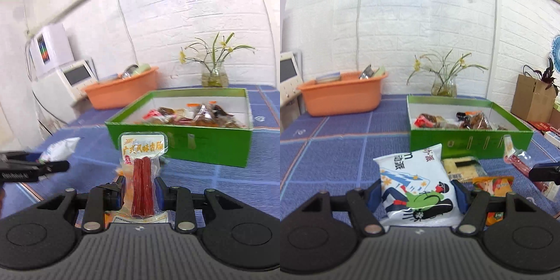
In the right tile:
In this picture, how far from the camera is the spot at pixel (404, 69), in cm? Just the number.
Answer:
68.6
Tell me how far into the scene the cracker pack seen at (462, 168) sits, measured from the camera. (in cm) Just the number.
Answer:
27.4
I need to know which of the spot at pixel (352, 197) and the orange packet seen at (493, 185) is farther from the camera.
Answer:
orange packet seen at (493, 185)
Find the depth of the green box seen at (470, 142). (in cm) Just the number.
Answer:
29.2
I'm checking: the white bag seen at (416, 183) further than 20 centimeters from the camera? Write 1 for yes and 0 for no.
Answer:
0
